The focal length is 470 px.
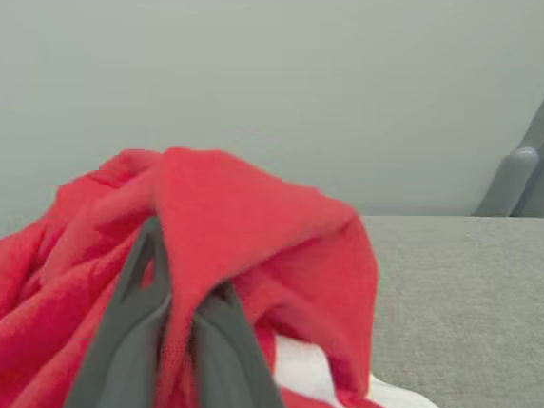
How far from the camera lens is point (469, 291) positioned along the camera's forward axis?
255 mm

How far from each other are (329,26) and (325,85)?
6.1cm

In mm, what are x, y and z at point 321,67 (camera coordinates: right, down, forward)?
(47, -134, 480)

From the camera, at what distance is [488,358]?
0.741 feet

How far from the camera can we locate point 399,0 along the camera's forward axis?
45.6cm

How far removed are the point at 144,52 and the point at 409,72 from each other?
27.1cm

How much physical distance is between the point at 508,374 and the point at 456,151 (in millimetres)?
428

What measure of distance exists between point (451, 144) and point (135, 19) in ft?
1.290

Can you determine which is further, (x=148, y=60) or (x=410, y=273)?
(x=148, y=60)

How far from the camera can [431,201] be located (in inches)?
26.06

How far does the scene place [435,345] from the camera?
22.5 centimetres

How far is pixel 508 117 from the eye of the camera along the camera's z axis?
1.948 feet

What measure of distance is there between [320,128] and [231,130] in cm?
9.9

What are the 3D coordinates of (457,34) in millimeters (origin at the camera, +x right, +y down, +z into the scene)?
(175, -164, 500)

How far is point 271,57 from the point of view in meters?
0.457

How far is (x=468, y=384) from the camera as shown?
8.36 inches

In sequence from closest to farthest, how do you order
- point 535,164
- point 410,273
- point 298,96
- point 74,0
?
point 410,273 < point 74,0 < point 298,96 < point 535,164

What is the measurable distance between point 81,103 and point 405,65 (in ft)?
1.074

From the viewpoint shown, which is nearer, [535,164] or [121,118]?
[121,118]

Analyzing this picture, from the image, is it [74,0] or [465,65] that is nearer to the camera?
[74,0]

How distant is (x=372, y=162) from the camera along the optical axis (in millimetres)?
589

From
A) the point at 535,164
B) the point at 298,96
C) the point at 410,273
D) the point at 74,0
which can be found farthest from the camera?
the point at 535,164

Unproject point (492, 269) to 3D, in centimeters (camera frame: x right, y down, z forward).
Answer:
(11.1, 3.4, 27.0)
